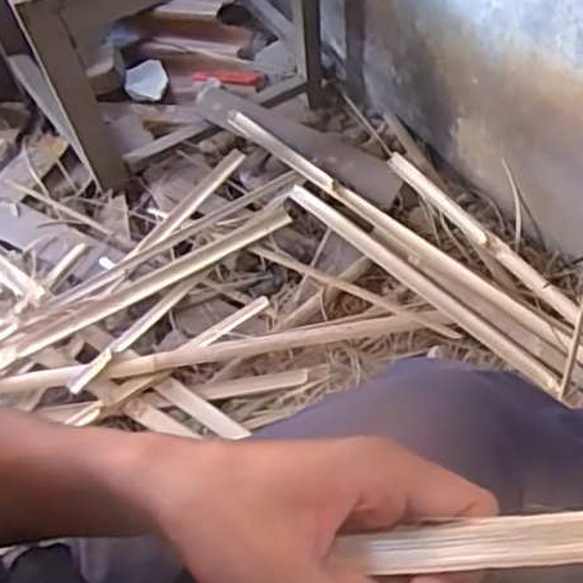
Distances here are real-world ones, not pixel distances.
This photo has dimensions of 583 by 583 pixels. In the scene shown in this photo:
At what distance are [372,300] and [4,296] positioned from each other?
0.54m

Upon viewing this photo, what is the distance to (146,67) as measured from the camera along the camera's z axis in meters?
1.40

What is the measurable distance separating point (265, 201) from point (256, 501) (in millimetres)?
918

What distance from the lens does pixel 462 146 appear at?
1.16 metres

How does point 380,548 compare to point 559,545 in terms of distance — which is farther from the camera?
point 380,548

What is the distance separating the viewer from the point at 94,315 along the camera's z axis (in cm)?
109.8

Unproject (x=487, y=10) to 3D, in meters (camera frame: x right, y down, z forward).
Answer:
(0.247, -0.356, 0.905)

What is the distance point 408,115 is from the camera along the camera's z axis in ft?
4.05

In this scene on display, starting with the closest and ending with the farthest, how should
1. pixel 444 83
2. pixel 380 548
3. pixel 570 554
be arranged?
pixel 570 554
pixel 380 548
pixel 444 83

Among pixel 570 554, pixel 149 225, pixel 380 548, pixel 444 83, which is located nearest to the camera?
pixel 570 554

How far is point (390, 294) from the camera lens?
111.6 cm

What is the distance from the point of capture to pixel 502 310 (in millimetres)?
1033

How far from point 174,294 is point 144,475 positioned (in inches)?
31.13

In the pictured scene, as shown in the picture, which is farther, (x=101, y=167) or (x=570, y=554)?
(x=101, y=167)

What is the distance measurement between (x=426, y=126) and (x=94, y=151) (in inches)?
21.10

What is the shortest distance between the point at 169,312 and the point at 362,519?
854 mm

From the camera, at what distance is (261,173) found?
49.64 inches

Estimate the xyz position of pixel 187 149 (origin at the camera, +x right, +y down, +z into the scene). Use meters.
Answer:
(-0.169, -0.236, 1.266)

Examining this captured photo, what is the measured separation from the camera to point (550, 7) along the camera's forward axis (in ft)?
2.66

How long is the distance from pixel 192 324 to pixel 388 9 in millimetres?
560

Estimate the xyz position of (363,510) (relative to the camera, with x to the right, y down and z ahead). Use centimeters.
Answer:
(2.8, 8.3, 29.7)

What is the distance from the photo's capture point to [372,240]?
1.13 m
